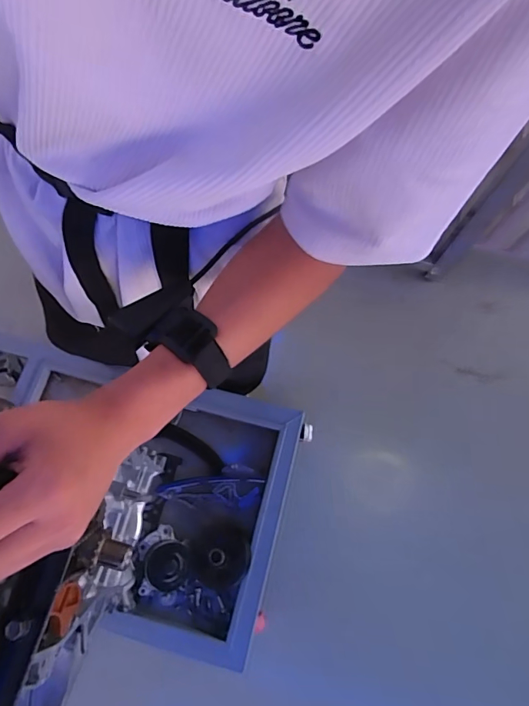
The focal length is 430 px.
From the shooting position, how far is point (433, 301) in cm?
141.8

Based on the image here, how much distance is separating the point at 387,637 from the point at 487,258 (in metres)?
1.268

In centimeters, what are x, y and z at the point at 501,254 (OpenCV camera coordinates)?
(74.8, -30.9, 136.1)

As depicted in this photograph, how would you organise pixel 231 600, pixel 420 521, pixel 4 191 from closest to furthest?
pixel 4 191 → pixel 231 600 → pixel 420 521

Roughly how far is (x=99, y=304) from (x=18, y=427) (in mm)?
261

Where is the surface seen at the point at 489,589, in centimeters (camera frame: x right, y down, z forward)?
(55.8, 58.6, 107.1)

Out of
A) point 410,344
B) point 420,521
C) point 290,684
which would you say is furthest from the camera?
point 290,684

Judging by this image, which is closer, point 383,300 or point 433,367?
point 433,367

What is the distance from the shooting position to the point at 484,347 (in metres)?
1.242

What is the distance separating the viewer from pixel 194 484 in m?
1.090

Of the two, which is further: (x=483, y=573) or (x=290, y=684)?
(x=290, y=684)

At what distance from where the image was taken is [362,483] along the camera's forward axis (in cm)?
150.2

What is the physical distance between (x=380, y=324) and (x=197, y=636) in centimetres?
108.5

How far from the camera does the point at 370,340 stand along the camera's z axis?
156.0 cm

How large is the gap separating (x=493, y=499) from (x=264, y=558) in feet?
1.890

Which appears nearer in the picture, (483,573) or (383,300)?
(483,573)

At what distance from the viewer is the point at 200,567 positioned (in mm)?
991

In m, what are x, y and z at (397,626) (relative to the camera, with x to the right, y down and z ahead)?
(0.430, 0.880, 1.390)

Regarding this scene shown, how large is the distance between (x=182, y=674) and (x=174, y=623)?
3.211ft

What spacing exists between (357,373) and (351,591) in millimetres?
776

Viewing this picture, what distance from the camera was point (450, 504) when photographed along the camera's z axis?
119.1cm

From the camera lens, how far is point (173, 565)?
992 millimetres

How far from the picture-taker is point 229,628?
969 mm
